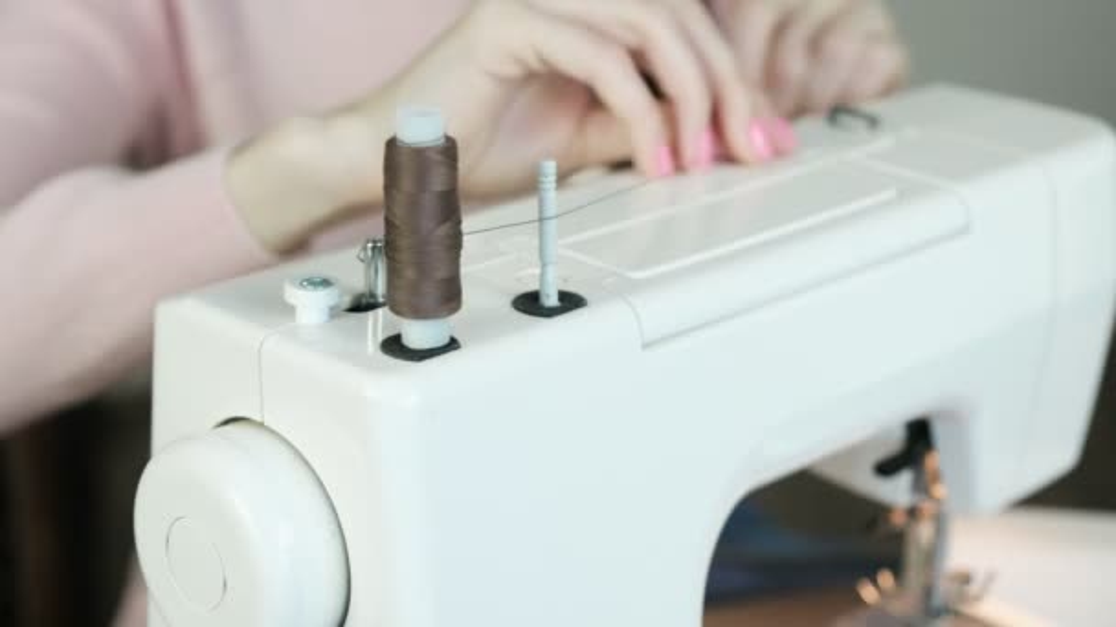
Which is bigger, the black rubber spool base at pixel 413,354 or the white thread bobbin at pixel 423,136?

The white thread bobbin

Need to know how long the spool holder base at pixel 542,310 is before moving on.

Around 2.2 cm

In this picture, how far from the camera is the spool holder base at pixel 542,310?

Around 69.0 cm

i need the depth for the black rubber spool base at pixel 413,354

Around 65.7 cm

